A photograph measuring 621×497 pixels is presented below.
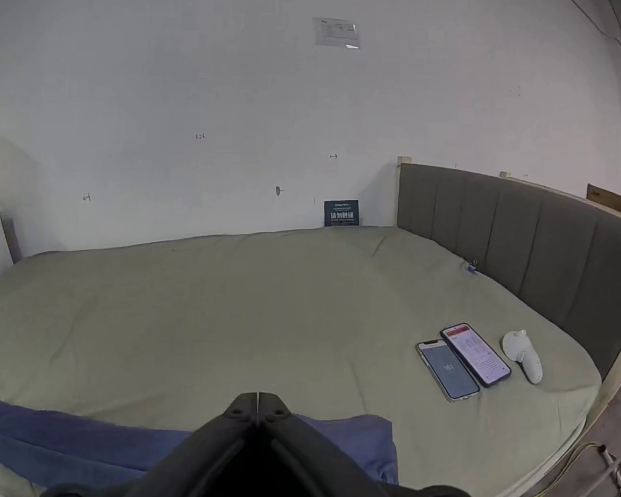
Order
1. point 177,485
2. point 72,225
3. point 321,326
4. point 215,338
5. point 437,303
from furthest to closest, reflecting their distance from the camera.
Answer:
point 72,225, point 437,303, point 321,326, point 215,338, point 177,485

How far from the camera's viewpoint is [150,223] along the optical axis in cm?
116.9

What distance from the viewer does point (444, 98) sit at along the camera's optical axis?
1287 mm

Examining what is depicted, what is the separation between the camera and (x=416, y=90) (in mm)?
1246

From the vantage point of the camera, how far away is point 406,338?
1.681ft

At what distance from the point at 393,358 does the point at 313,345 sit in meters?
0.15

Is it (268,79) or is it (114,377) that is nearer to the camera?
(114,377)

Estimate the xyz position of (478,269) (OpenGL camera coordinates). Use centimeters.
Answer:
(51.9, -5.1, -74.7)

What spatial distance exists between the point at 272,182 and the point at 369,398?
1.06 m

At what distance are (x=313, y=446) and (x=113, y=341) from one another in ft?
1.90

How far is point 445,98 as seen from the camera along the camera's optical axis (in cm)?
128.8

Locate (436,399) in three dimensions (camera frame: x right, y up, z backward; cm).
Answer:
(21.4, -23.2, -36.9)

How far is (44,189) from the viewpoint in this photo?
3.135 ft

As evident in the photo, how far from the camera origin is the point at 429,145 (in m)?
1.35

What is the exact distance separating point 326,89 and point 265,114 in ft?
1.04

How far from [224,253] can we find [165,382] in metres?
0.64

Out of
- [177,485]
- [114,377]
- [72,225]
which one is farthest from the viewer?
[72,225]

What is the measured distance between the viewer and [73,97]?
0.86 metres

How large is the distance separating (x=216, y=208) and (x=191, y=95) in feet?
1.81

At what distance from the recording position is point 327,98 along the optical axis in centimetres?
117.9

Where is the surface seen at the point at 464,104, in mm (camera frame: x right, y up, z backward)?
(927, 842, -1318)

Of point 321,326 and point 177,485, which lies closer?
point 177,485

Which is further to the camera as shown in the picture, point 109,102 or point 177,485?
point 109,102
